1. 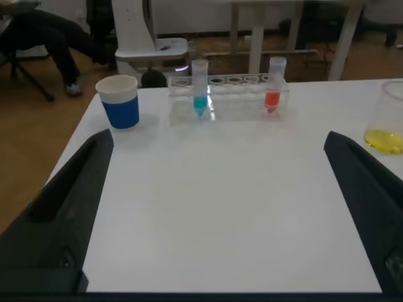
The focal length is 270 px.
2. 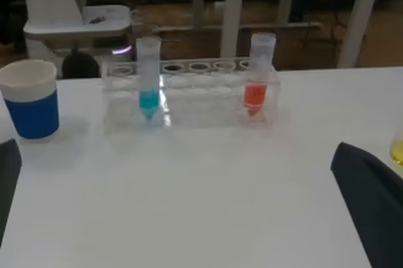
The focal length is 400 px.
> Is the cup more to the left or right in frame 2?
left
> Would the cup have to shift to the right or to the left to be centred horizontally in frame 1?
right
